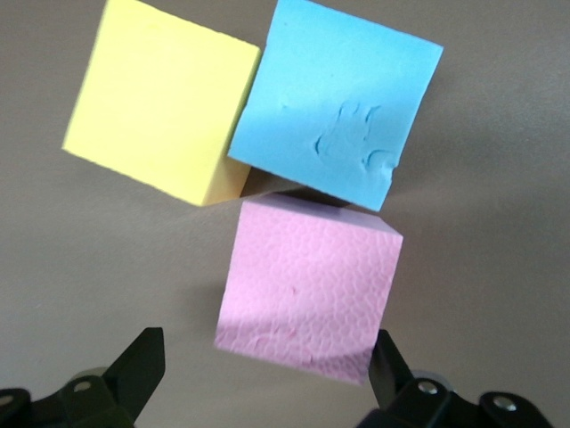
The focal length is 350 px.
- Work out how far the surface at (338,402) is from the camera's viewpoint.
(A) 7.8 inches (B) 15.3 inches
- A
- Depth-wise, the surface at (27,286) or the surface at (359,23): which comes first?
(A) the surface at (359,23) (B) the surface at (27,286)
- A
- What's the depth to the surface at (533,113)?
(A) 3.4 inches (B) 6.7 inches
- B
- Give me the depth of the surface at (127,238).
(A) 2.7 inches (B) 7.9 inches (C) 4.7 inches
- B
- Checking: how far is the surface at (105,334) from my camera right now?
(A) 15.5 inches (B) 54.8 inches (C) 29.2 inches (D) 8.3 inches
- D
- From where this photo was taken, how far away is the surface at (73,227)?
(A) 38.3 inches (B) 17.6 inches (C) 8.1 inches (D) 83.5 inches
- C
- What distance separates the surface at (533,113) from the surface at (27,286)?
(A) 5.7 inches (B) 2.7 inches (C) 11.9 inches
- C
